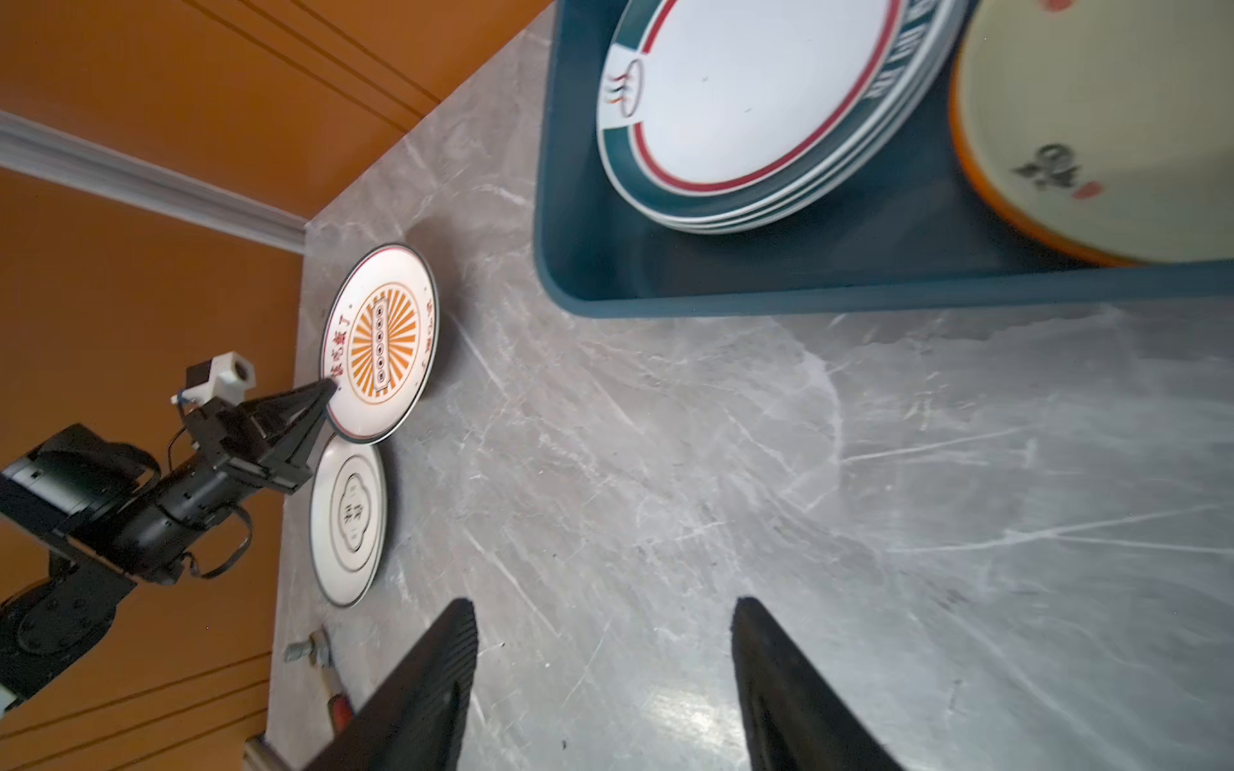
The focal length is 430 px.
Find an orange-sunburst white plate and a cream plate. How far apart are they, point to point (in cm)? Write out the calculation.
Orange-sunburst white plate: at (379, 344), depth ≈ 42.4 cm
Cream plate: at (1094, 92), depth ≈ 15.7 cm
Offset across the image ≈ 40.3 cm
Depth offset = 42.4 - 15.7 = 26.7 cm
Total distance = √(offset across the image² + depth offset²) = √(40.3² + 26.7²) = 48.3 cm
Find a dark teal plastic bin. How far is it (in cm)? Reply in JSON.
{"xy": [902, 242], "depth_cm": 19.6}
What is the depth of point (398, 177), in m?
0.521
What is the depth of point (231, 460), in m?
0.365
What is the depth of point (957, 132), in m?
0.169
